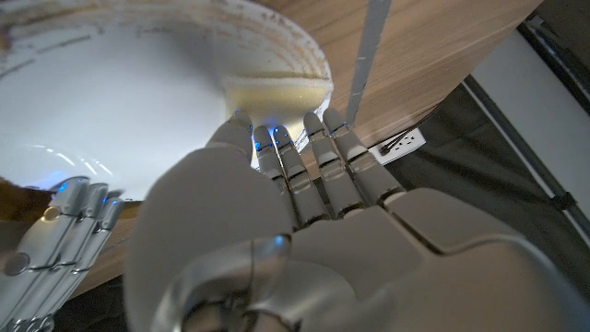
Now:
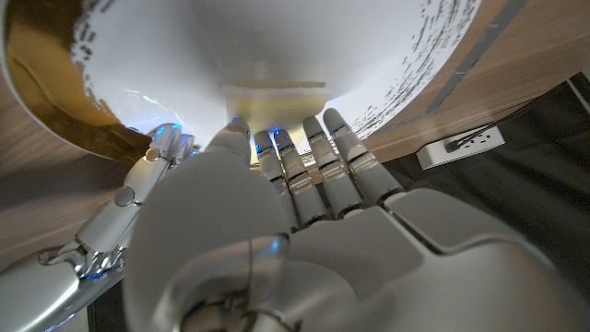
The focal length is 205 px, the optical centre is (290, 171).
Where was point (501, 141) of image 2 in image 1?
[423, 141]
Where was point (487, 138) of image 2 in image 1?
[411, 140]
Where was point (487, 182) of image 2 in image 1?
[419, 177]
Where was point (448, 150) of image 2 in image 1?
[382, 154]
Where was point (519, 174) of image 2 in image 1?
[442, 167]
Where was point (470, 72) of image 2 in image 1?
[365, 92]
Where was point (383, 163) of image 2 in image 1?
hidden
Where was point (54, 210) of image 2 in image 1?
out of view
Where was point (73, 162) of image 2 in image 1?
out of view
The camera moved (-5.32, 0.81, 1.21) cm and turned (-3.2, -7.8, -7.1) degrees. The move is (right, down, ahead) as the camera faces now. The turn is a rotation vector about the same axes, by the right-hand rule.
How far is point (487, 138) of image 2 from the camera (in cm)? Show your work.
Same point in image 1: (411, 140)
Lens distortion: small
With the camera's turn undone = (411, 140) rotated by (3.2, 7.8, 7.1) degrees = (458, 143)
Parallax in x = 458 − 487 = -29 px
Pixels from centre = 458 − 290 = 168 px
Depth = (focal length × move right − pixels from centre × move ahead) / parallax = (205 × (-5.32) − 168 × 1.21) / (-29) = (-1090.6 − 203.28) / (-29) = -1293.88 / (-29) = 44.6 cm
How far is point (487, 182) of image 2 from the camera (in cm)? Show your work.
Same point in image 1: (419, 177)
Lens distortion: small
With the camera's turn undone = (419, 177) rotated by (3.2, 7.8, 7.1) degrees = (460, 185)
Parallax in x = 460 − 487 = -27 px
Pixels from centre = 460 − 290 = 170 px
Depth = (focal length × move right − pixels from centre × move ahead) / parallax = (205 × (-5.32) − 170 × 1.21) / (-27) = (-1090.6 − 205.7) / (-27) = -1296.3 / (-27) = 48.0 cm
